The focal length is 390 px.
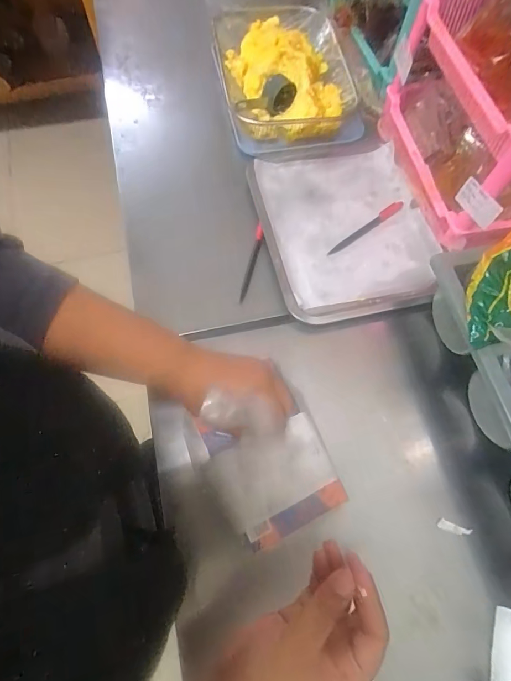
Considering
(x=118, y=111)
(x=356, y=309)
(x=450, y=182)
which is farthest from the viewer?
(x=118, y=111)

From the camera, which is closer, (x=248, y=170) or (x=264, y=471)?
(x=264, y=471)

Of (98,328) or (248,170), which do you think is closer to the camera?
(98,328)

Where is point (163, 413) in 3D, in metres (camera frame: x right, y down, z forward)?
(-0.117, 0.092, 0.499)

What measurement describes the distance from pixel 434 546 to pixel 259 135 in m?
0.62

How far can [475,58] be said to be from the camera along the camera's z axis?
50.9 cm

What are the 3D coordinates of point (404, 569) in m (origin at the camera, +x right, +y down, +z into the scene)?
(0.170, 0.261, 0.448)

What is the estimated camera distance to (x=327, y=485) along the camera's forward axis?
0.41 metres

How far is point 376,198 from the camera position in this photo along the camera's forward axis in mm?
598

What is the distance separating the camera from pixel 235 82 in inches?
24.87

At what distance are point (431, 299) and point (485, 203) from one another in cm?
12.8

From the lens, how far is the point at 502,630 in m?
0.40

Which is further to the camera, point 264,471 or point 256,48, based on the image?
point 256,48

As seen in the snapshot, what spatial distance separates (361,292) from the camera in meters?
0.55

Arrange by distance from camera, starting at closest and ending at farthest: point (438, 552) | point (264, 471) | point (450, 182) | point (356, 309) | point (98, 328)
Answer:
point (98, 328) → point (264, 471) → point (438, 552) → point (356, 309) → point (450, 182)

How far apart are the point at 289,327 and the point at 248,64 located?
439 mm

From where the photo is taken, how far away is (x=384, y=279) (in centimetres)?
55.5

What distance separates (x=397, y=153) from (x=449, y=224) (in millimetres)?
148

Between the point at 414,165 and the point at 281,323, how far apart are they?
312 millimetres

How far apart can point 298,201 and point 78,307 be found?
0.40 metres

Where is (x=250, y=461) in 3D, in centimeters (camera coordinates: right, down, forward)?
(-0.5, 12.7, 41.1)

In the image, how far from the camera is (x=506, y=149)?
428 mm

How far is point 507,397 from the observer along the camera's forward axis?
404 mm
